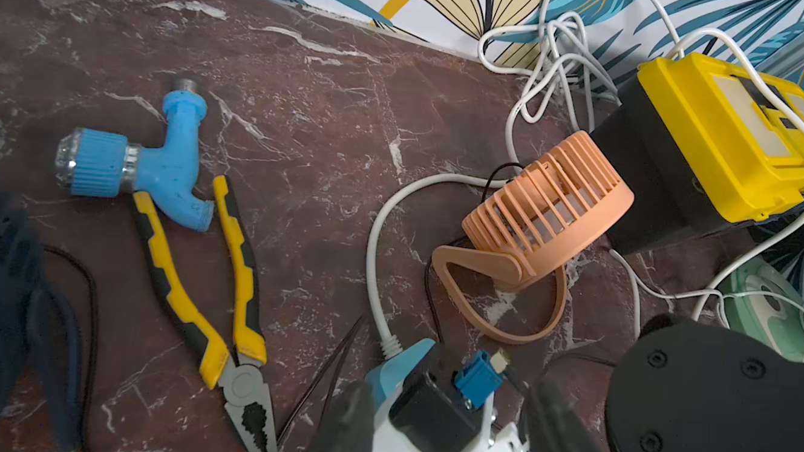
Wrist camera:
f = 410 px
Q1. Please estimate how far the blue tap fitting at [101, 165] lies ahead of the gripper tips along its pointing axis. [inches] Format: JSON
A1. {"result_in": 6.0}

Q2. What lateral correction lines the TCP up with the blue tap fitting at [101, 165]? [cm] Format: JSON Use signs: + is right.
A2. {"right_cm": -20.4}

